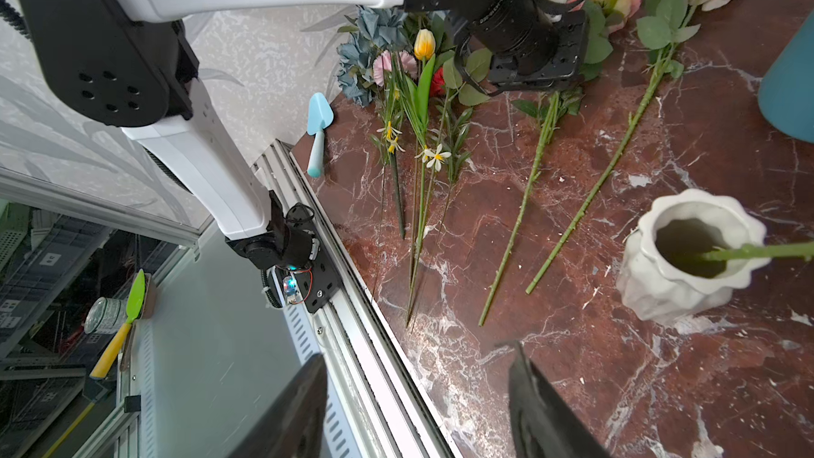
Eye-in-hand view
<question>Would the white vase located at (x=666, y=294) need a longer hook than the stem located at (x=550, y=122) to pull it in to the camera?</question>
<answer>No.</answer>
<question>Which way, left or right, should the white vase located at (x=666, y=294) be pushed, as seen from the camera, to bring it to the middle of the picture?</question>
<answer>Left.</answer>
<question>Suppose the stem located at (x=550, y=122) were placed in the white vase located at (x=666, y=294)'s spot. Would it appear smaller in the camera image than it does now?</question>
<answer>No.</answer>
